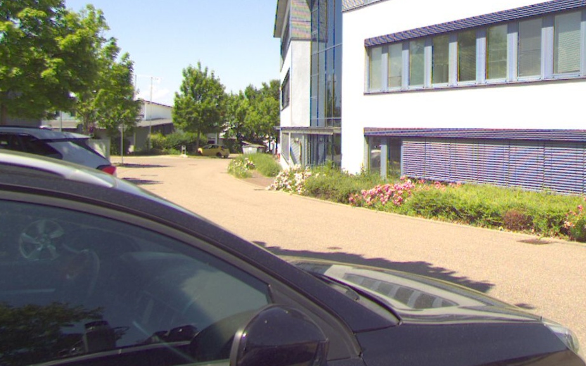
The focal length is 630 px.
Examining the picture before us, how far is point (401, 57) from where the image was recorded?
2147 cm

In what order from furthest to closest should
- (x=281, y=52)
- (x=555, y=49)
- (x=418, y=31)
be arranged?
1. (x=281, y=52)
2. (x=418, y=31)
3. (x=555, y=49)

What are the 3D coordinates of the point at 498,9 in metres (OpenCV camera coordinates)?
(5.83, -4.73, 17.02)

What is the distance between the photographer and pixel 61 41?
2308 centimetres

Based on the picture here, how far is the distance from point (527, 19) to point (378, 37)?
6967 millimetres

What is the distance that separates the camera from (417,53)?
823 inches

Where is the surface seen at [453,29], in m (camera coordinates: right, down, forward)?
(5.03, -4.59, 18.91)

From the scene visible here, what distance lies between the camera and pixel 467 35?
20631mm

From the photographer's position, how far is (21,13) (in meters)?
22.9

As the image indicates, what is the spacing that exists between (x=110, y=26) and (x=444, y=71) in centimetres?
2757

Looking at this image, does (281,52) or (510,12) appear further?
(281,52)

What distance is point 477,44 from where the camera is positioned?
17911 mm

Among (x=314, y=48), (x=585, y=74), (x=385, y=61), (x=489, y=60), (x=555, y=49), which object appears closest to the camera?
(x=585, y=74)

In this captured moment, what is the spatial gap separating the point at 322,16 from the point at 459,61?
13375 millimetres

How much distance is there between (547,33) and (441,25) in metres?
4.16

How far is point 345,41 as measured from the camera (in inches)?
959

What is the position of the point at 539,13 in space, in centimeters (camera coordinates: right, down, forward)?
(658, -433, 1590)

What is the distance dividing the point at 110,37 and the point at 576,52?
32.5m

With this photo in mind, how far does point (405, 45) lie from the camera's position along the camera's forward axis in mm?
21184

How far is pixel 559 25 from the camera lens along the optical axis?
15661 millimetres

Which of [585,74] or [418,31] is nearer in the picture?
[585,74]

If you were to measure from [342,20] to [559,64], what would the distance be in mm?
10486

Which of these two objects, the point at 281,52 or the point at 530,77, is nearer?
the point at 530,77
